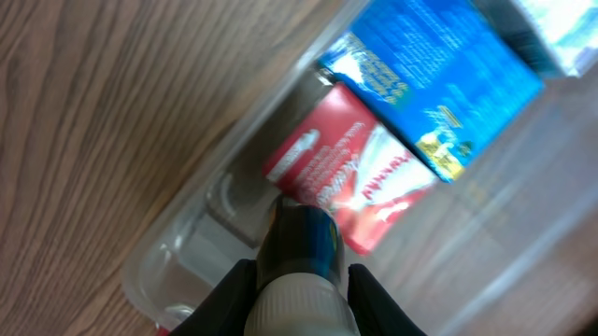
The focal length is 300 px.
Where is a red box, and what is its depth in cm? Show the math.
Position in the image: (343, 167)
Opposite edges: (299, 126), (398, 217)
Size in the image = sqrt((398 - 299)^2 + (217 - 126)^2) = 134 px
Physical size ≈ 8.6 cm
Distance = focal length * physical size / size in the image = 300 * 8.6 / 134 = 19.3 cm
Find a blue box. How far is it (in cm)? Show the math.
Position in the image: (420, 57)
Opposite edges: (385, 120), (482, 18)
Size in the image = sqrt((482 - 385)^2 + (120 - 18)^2) = 141 px
Physical size ≈ 7.6 cm
Distance = focal length * physical size / size in the image = 300 * 7.6 / 141 = 16.2 cm
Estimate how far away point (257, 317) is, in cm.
7.1
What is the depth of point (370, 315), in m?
0.063
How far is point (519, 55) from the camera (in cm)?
17.9
